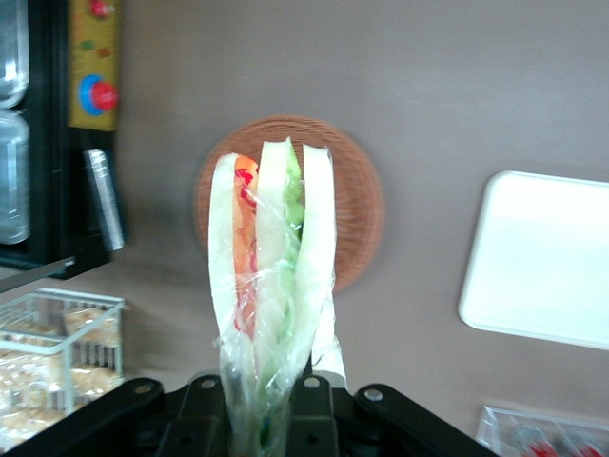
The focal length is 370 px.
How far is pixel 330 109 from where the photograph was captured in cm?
57.9

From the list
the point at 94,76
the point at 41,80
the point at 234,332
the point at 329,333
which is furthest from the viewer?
the point at 94,76

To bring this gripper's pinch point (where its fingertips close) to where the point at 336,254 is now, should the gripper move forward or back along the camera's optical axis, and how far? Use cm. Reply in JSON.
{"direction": "forward", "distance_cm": 45.0}

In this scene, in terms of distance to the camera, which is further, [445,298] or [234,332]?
[445,298]

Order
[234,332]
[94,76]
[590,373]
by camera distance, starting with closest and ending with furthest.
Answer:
[234,332], [94,76], [590,373]

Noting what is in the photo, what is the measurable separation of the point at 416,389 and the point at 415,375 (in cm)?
3.0

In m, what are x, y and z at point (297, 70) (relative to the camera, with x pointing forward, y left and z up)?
(0.572, 0.015, 0.253)

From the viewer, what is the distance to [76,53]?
0.513 m

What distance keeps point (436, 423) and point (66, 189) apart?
598mm

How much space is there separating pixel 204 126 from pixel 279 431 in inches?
22.70

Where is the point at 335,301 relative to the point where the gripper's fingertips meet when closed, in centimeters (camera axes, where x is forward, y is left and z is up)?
(49.0, -6.2, -6.8)

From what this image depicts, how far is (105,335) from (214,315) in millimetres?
220

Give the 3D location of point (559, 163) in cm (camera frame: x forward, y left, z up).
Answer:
(55.6, -38.4, 10.7)

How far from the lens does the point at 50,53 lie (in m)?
0.488

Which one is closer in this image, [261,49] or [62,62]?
[62,62]

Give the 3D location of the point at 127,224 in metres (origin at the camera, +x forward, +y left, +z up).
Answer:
(0.668, 0.327, 0.017)

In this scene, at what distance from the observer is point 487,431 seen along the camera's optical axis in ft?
2.216

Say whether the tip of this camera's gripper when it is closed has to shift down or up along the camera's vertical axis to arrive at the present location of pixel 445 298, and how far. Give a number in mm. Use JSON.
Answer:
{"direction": "down", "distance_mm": 58}

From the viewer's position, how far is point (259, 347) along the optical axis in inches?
4.69

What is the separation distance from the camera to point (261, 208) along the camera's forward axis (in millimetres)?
140

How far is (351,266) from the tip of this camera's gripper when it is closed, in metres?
0.424

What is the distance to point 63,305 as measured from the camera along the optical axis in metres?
0.715

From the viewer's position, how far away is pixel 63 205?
1.769ft

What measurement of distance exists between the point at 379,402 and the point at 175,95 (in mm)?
617

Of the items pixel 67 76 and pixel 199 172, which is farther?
pixel 199 172

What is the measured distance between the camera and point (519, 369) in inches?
25.26

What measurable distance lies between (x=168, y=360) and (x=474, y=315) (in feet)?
1.893
